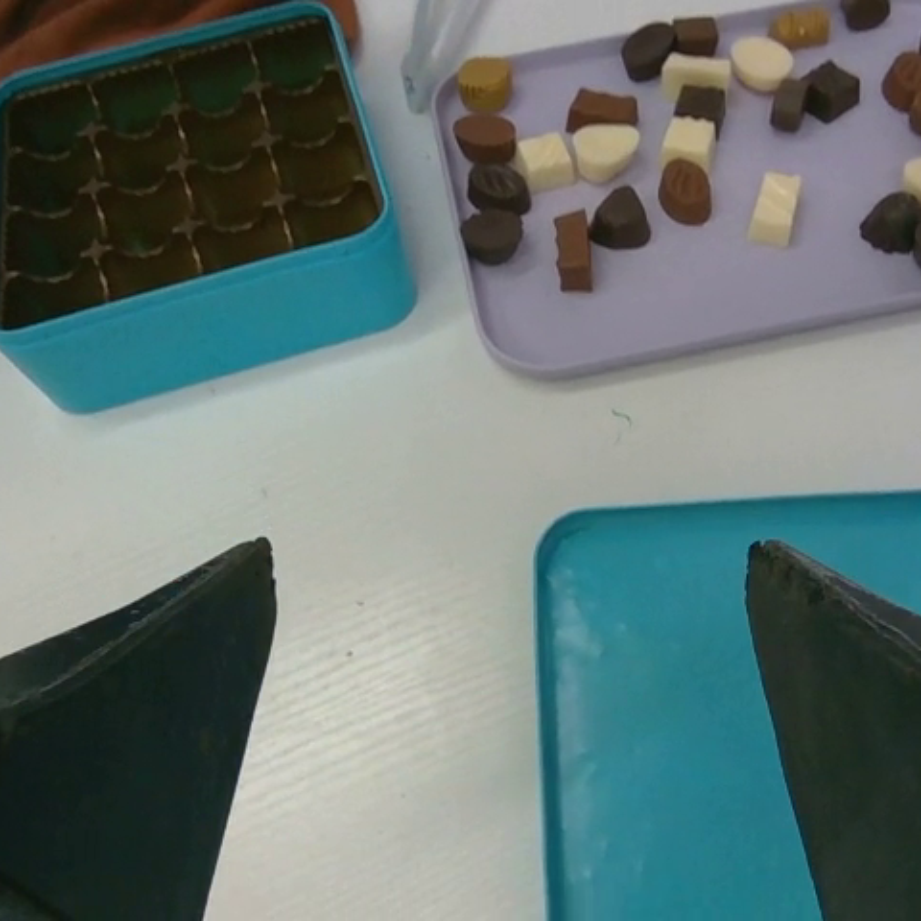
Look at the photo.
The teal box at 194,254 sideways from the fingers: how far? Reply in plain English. The lateral move that lines the hand up with the teal box at 194,254 is 14.4 cm left.
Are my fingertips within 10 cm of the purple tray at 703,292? no
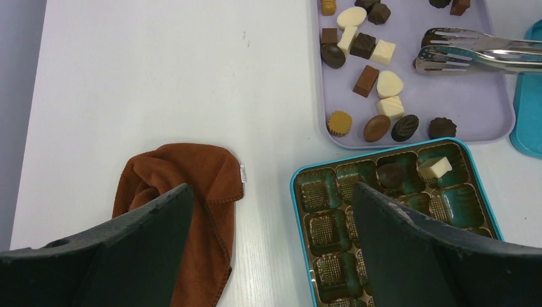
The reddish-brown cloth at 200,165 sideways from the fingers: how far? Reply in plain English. The lateral move that lines the hand up with the reddish-brown cloth at 200,165 is 9.2 cm left.
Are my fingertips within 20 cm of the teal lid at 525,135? no
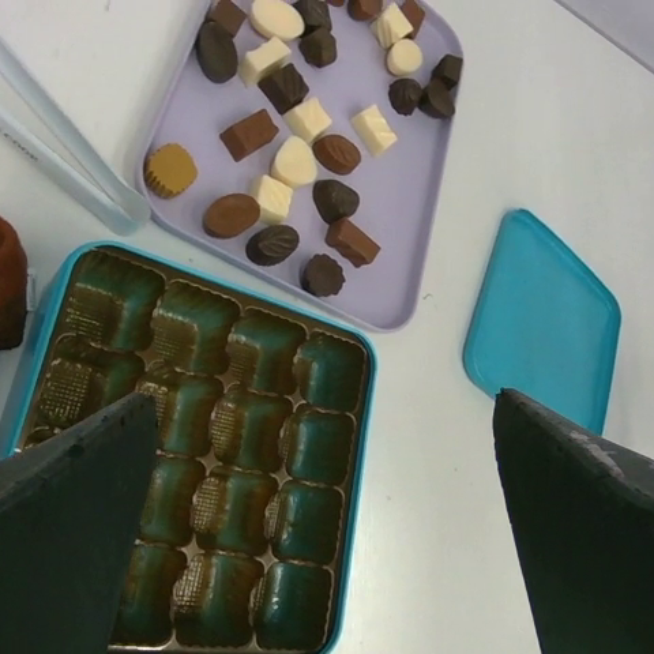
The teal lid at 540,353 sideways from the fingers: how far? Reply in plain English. The lateral move that lines the hand up with the teal lid at 540,353 is 19.5 cm right.
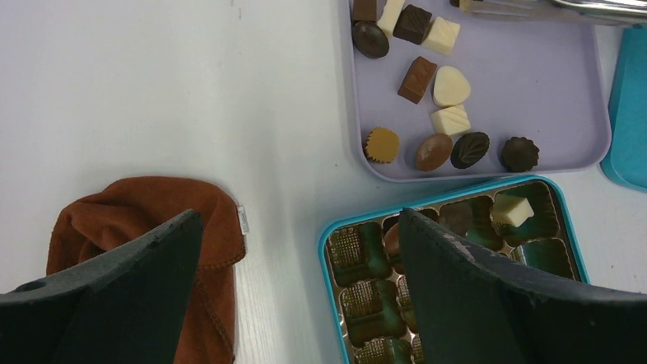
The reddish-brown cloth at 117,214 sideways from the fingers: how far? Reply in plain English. The lateral move that lines the hand up with the reddish-brown cloth at 117,214 is 14.4 cm left.
